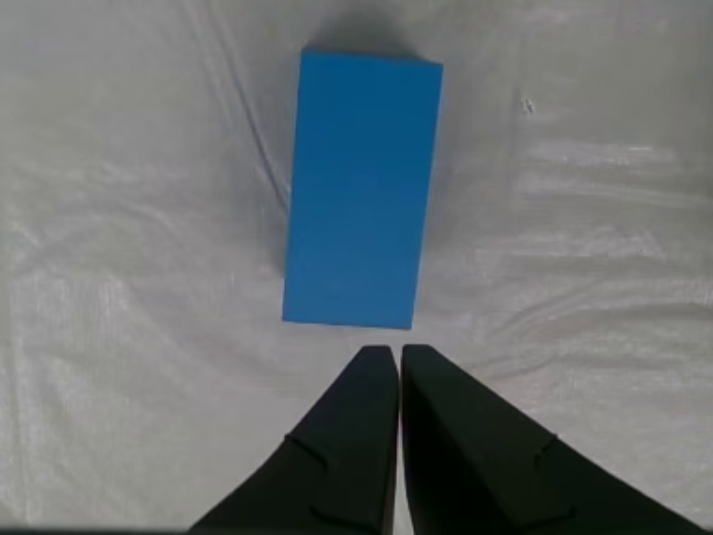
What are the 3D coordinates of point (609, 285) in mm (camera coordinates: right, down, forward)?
(91, 6, 269)

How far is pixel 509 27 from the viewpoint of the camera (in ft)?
0.785

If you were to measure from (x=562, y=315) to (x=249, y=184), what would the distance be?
12.2cm

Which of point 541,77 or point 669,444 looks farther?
point 669,444

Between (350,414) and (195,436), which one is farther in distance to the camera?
(195,436)

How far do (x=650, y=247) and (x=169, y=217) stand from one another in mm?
170

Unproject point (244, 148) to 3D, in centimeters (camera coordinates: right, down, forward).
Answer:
(-3.8, -4.0, 24.6)

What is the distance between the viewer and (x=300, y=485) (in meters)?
0.064

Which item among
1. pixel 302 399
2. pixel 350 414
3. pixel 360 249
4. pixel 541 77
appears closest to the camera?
pixel 350 414

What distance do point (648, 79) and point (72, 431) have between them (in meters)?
0.241

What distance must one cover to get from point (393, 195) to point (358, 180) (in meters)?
0.011

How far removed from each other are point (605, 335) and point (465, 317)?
2.09 inches

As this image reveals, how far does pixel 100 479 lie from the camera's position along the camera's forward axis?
28.1cm

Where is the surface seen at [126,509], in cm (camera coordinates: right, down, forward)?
(-9.0, 9.5, 28.5)

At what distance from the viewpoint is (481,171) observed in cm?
25.3

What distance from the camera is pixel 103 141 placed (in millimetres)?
243

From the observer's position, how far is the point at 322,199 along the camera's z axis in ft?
0.700

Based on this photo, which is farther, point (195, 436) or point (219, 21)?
point (195, 436)

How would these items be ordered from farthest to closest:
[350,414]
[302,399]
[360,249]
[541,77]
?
[302,399] → [541,77] → [360,249] → [350,414]

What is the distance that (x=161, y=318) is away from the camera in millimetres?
263

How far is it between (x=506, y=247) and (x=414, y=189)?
6.2 cm

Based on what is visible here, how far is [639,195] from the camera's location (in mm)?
260

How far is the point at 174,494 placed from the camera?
284 millimetres
